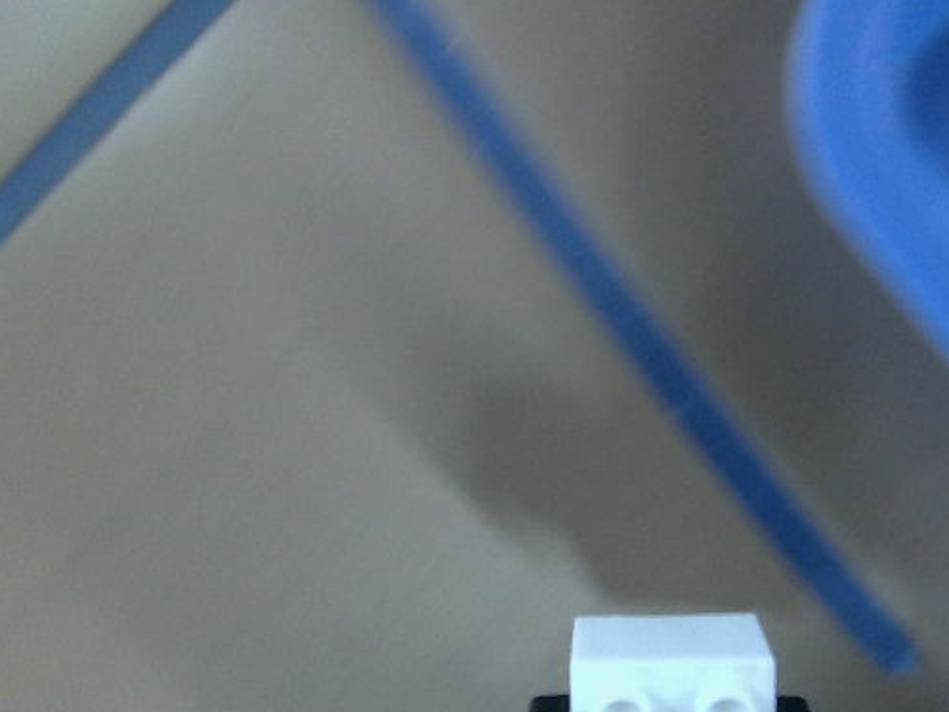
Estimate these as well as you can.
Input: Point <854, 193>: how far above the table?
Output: 0.032 m
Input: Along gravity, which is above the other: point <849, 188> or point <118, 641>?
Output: point <849, 188>
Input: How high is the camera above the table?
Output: 0.202 m
